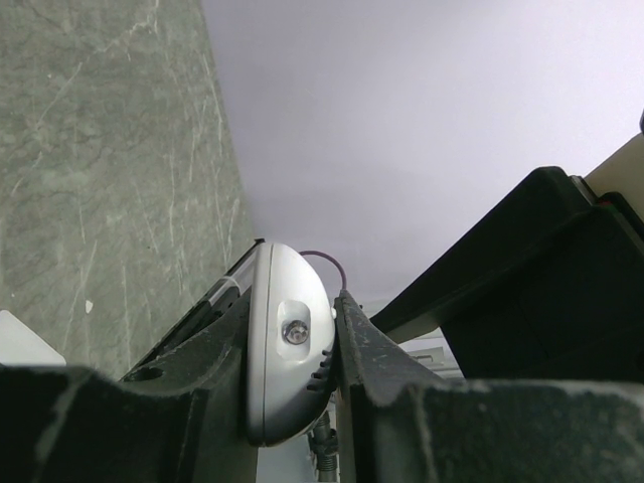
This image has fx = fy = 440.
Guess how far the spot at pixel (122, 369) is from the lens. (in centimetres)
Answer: 37.0 centimetres
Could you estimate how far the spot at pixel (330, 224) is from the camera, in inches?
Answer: 30.5 inches
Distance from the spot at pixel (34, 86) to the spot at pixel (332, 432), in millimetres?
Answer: 866 millimetres
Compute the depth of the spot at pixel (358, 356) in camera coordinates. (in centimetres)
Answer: 8.8 centimetres
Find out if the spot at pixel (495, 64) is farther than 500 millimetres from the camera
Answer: Yes
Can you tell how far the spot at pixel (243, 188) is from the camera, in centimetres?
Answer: 73.8 centimetres
